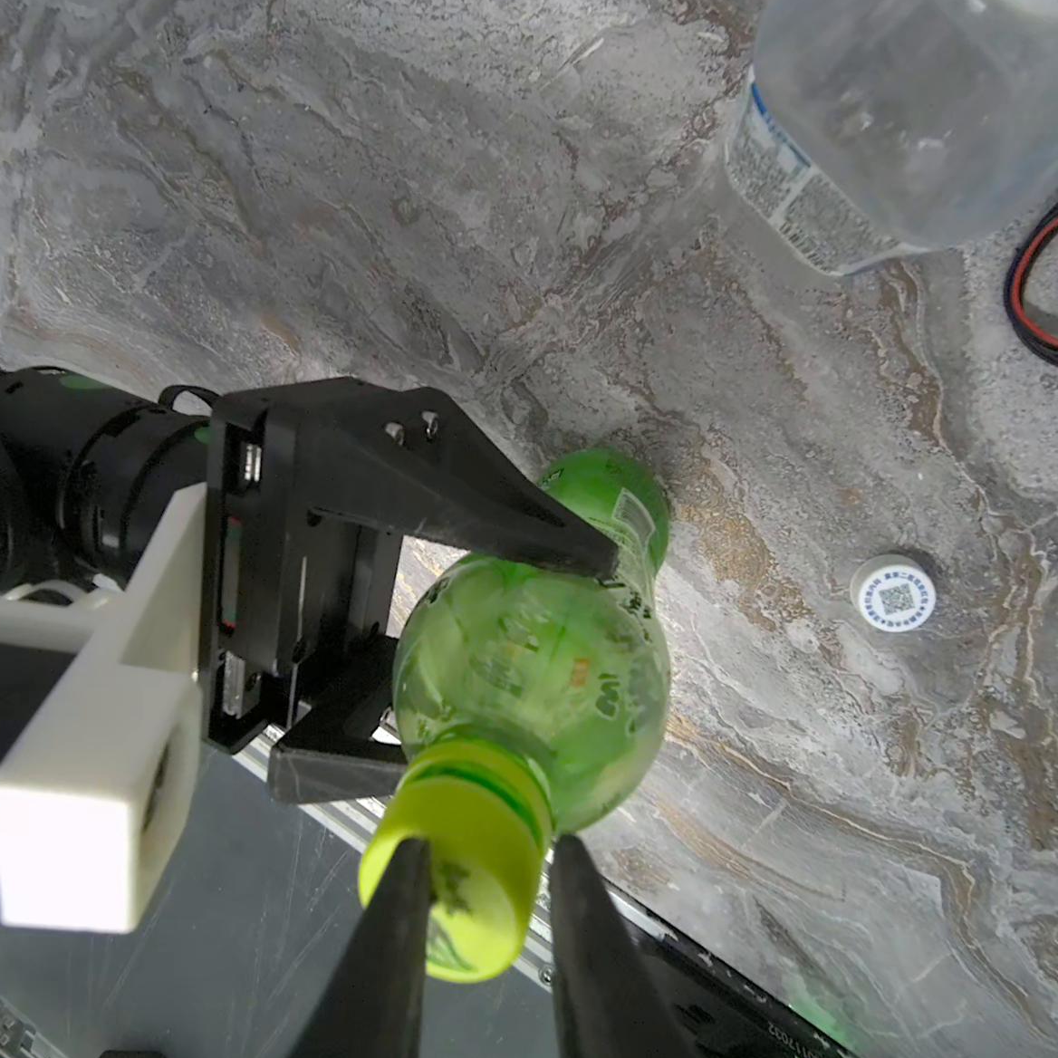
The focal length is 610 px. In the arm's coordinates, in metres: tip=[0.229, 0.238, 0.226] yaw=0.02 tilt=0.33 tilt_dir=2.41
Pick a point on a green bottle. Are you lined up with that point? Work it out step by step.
Green bottle: at (531, 658)
Where the gripper would land: (503, 859)
Gap right in the picture ≈ -0.005 m (as if seen from straight overhead; perspective puts the point's pixel right of the landing spot)
Gap up in the picture ≈ 0.013 m
Picture right, in the arm's axes = (cos(yaw), sin(yaw)) = (cos(0.02), sin(0.02)) = (1.000, 0.020)
Picture up, in the arm's axes = (-sin(yaw), cos(yaw)) = (-0.020, 1.000)
Move = gap right × picture right + gap up × picture up = -0.005 × (1.000, 0.020) + 0.013 × (-0.020, 1.000) = (-0.005, 0.013) m
New position = tip + move = (0.229, 0.238) + (-0.005, 0.013) = (0.224, 0.251) m
Distance to move = √((-0.005)² + 0.013²) = 0.014 m
Lined up (within 0.02 m)? 0.014 < 0.02, so yes
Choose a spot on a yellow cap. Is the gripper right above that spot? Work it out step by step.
Yellow cap: at (470, 801)
Where the gripper would land: (503, 859)
Gap right in the picture ≈ -0.007 m
Gap up in the picture ≈ 0.005 m
Picture right, in the arm's axes = (cos(yaw), sin(yaw)) = (cos(0.02), sin(0.02)) = (1.000, 0.020)
Picture up, in the arm's axes = (-sin(yaw), cos(yaw)) = (-0.020, 1.000)
Move = gap right × picture right + gap up × picture up = -0.007 × (1.000, 0.020) + 0.005 × (-0.020, 1.000) = (-0.007, 0.005) m
New position = tip + move = (0.229, 0.238) + (-0.007, 0.005) = (0.222, 0.243) m
Distance to move = √((-0.007)² + 0.005²) = 0.009 m
Lined up (within 0.02 m)? 0.009 < 0.02, so yes
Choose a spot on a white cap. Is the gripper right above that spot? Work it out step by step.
White cap: at (893, 593)
Where the gripper would land: (503, 859)
Gap right in the picture ≈ 0.125 m
Gap up in the picture ≈ -0.014 m (as if seen from straight overhead; perspective puts the point's pixel above the landing spot)
Picture right, in the arm's axes = (cos(yaw), sin(yaw)) = (cos(0.02), sin(0.02)) = (1.000, 0.020)
Picture up, in the arm's axes = (-sin(yaw), cos(yaw)) = (-0.020, 1.000)
Move = gap right × picture right + gap up × picture up = 0.125 × (1.000, 0.020) + (-0.014) × (-0.020, 1.000) = (0.125, -0.011) m
New position = tip + move = (0.229, 0.238) + (0.125, -0.011) = (0.354, 0.227) m
Distance to move = √(0.125² + (-0.011)²) = 0.125 m
Lined up (within 0.02 m)? 0.125 ≥ 0.02, so no
